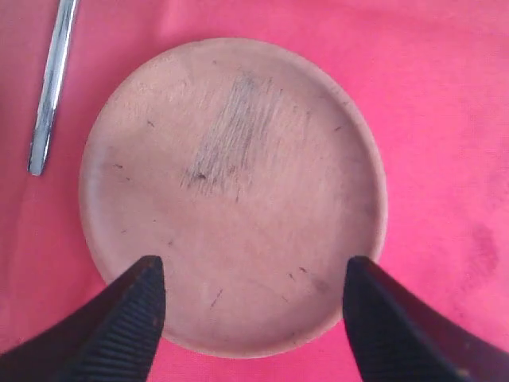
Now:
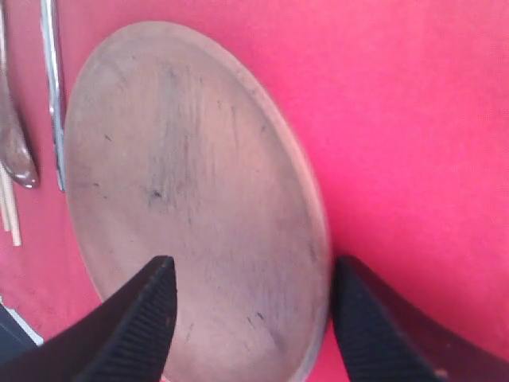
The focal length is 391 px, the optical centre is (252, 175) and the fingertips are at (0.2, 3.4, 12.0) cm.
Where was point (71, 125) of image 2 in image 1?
[111, 107]
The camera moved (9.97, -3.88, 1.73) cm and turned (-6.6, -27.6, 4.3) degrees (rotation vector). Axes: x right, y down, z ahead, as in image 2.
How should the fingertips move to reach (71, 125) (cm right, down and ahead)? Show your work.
Match in image 1: (111, 107)
Lens distortion: small
With the camera's turn undone = (111, 107) rotated by (6.6, 27.6, -4.3) degrees = (298, 67)
Disparity in x = 298 - 71 = 227 px
Pixels from centre = 298 - 252 = 46 px
Depth = (focal length * move right - pixels from centre * move ahead) / disparity = (391 * 9.97 - 46 * 1.73) / 227 = (3898.27 - 79.58) / 227 = 3818.69 / 227 = 16.8 cm
Right of the camera = (x - centre x) * depth / focal length = (71 - 252) * 16.8 / 391 = -7.8 cm
Down from the camera = (y - centre y) * depth / focal length = (125 - 175) * 16.8 / 391 = -2.1 cm
Offset = (right, down, depth) - fingertips = (-7.8, -2.1, 16.8) - (0.2, 3.4, 12.0) = (-8.0, -5.5, 4.8) cm
Between the fingers? no
